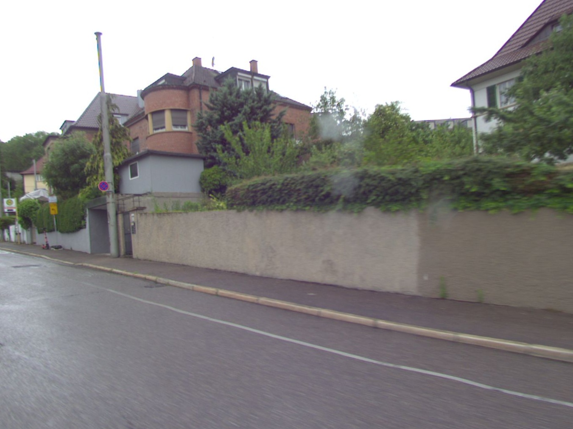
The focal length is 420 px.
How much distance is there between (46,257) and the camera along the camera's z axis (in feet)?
68.4

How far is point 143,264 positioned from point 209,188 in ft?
21.0

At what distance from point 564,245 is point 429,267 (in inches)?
88.0

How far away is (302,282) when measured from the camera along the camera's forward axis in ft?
34.1

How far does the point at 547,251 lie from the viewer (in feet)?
25.2

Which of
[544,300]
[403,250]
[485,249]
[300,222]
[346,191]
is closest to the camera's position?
[544,300]

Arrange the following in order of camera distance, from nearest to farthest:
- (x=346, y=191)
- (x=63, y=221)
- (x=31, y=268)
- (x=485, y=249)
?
(x=485, y=249) → (x=346, y=191) → (x=31, y=268) → (x=63, y=221)

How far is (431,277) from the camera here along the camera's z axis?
8.60 metres

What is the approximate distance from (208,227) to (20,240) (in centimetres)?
2429

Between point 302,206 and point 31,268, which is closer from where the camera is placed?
point 302,206

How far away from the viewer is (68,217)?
22.1 meters

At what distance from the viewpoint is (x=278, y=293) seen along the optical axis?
944cm

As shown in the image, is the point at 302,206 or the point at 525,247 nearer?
the point at 525,247

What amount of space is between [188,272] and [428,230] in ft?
24.9

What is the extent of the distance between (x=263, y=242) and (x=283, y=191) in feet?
4.84

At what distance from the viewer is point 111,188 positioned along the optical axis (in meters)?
17.9

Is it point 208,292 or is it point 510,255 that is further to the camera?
point 208,292

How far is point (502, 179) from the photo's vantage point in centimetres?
803

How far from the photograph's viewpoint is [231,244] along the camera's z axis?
12.3m

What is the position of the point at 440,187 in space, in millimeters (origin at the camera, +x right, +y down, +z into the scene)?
(3033, -506, 8605)

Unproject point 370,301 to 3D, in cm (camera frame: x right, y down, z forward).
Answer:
(172, 175, 880)

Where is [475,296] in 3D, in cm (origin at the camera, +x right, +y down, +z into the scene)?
(355, 151, 819)

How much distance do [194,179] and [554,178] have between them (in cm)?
1653
